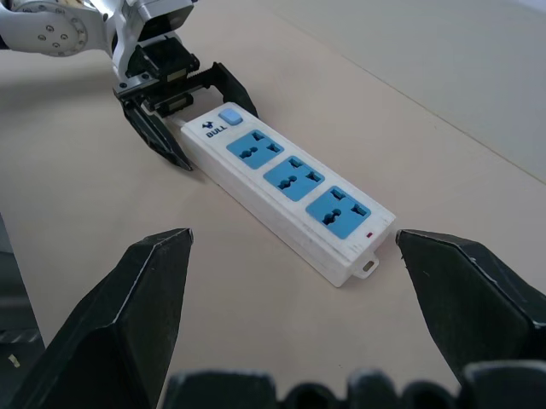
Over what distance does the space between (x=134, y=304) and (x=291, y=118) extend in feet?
0.970

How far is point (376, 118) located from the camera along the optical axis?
1.120ft

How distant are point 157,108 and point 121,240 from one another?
12.3cm

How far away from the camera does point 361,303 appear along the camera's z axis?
22.3 cm

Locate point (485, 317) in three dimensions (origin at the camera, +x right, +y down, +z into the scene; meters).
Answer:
(0.043, 0.023, 0.066)

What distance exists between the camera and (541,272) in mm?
238

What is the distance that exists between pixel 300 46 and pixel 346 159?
0.204 metres

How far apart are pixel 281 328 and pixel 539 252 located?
203mm

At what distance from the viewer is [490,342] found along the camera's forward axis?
6.5 centimetres

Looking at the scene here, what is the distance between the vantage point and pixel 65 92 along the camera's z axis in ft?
1.155

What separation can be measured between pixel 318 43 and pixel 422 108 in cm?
16.5

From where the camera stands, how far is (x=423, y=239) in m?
0.089

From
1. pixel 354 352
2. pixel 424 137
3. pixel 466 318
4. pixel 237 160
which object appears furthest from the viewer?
pixel 424 137

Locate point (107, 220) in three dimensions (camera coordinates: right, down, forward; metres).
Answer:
(-0.125, 0.013, 0.257)

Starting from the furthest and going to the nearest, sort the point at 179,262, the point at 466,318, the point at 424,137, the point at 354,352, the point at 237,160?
1. the point at 424,137
2. the point at 237,160
3. the point at 354,352
4. the point at 179,262
5. the point at 466,318

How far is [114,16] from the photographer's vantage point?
0.280m

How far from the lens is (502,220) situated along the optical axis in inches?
10.48

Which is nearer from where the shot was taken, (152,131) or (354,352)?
(354,352)

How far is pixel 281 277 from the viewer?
0.234 m

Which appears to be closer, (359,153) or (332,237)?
(332,237)

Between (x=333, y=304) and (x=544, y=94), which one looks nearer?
(x=333, y=304)

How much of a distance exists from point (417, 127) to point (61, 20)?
342 millimetres

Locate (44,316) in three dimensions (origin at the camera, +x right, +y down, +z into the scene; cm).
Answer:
(-14.4, 7.2, 21.1)
